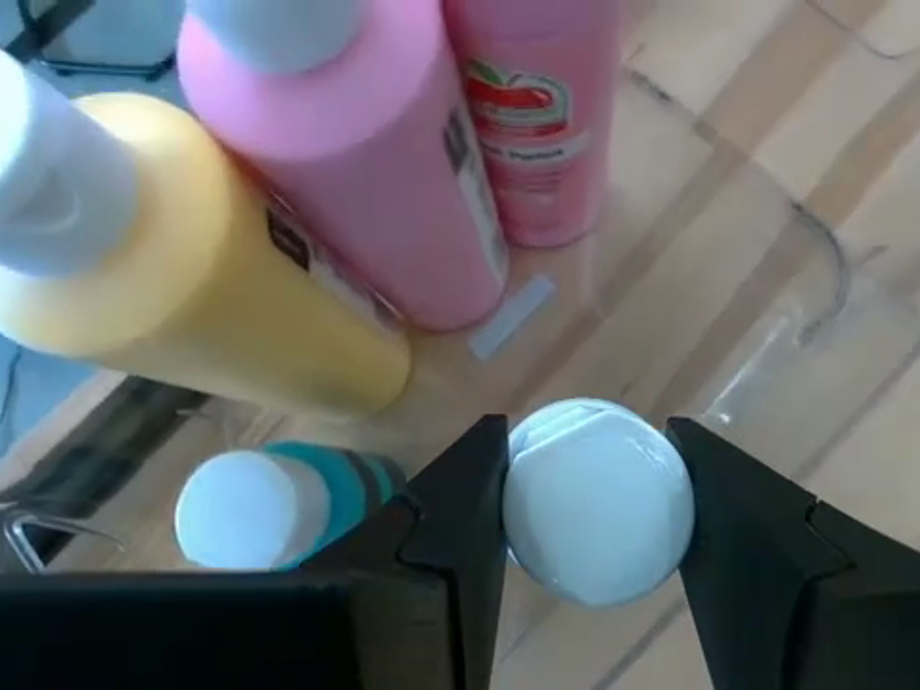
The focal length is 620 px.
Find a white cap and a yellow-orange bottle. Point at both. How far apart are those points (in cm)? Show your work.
White cap: at (23, 171), depth ≈ 8.1 cm
Yellow-orange bottle: at (138, 269), depth ≈ 10.1 cm
Gap in the image plane ≈ 1.1 cm
Depth gap = 10.1 - 8.1 = 2.0 cm
Total distance = sqrt(gap in the image plane^2 + depth gap^2) = sqrt(1.1^2 + 2.0^2) = 2.3 cm
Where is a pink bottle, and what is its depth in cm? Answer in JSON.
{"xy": [322, 87], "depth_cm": 10.4}
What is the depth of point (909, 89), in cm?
25.2
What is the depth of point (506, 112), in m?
0.15
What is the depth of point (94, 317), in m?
0.10
